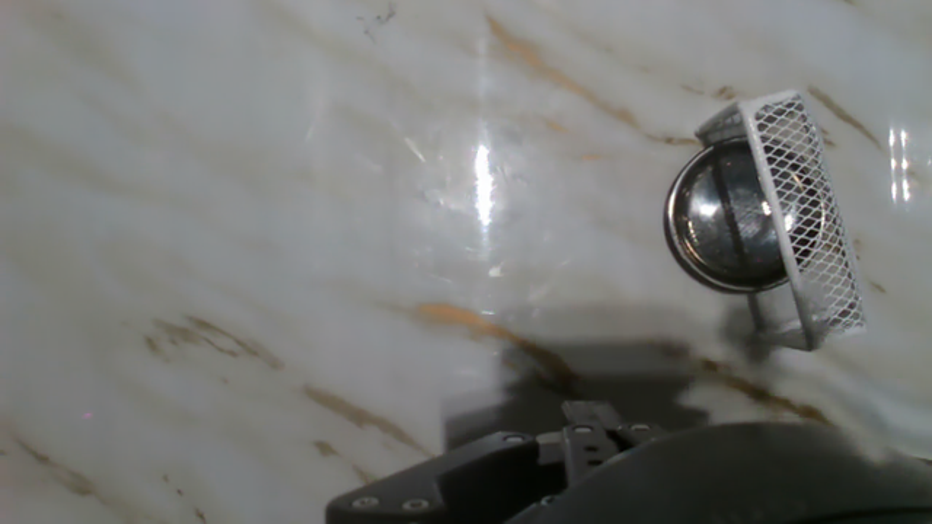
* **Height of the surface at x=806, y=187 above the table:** 5.8 centimetres.
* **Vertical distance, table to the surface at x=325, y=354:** 0.0 centimetres.
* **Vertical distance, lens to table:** 35.0 centimetres.
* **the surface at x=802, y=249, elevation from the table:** 6.2 centimetres.
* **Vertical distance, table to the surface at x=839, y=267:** 5.7 centimetres.
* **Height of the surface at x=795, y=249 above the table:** 5.9 centimetres.
